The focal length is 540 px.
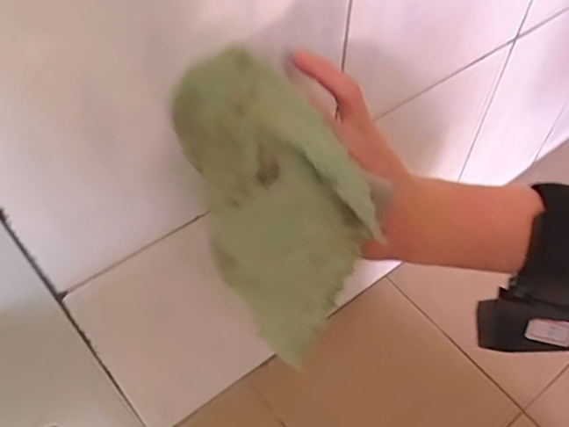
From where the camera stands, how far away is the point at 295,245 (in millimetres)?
285

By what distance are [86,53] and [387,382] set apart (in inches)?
18.67

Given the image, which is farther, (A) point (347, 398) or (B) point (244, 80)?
(A) point (347, 398)

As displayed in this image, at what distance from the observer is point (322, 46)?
0.959 feet

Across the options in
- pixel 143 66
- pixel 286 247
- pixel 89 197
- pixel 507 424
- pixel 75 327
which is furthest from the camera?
pixel 507 424

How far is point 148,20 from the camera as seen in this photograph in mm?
219

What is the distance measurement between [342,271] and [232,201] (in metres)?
0.071

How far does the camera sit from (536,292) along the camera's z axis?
0.998ft

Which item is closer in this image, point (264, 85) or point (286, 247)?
point (264, 85)

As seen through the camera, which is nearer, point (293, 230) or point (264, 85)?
point (264, 85)

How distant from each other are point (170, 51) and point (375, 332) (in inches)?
17.47

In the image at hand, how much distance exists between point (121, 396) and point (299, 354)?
194 millimetres

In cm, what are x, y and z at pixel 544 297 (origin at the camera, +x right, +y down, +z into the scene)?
(14.7, 4.7, 30.4)

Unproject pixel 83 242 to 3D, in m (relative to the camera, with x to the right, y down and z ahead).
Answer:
(-0.104, 0.015, 0.279)

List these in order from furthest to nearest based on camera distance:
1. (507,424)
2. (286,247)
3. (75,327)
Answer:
(507,424), (75,327), (286,247)

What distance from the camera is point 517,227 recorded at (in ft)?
0.954

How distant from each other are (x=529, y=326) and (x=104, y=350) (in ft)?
0.883

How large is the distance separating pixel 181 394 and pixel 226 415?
0.062 meters

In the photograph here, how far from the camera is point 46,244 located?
26.5cm

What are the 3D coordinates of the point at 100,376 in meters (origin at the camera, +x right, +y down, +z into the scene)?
(-0.132, 0.117, 0.384)

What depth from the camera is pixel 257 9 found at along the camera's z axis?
25.0 cm

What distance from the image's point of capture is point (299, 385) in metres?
0.565

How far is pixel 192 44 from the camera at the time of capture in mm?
239
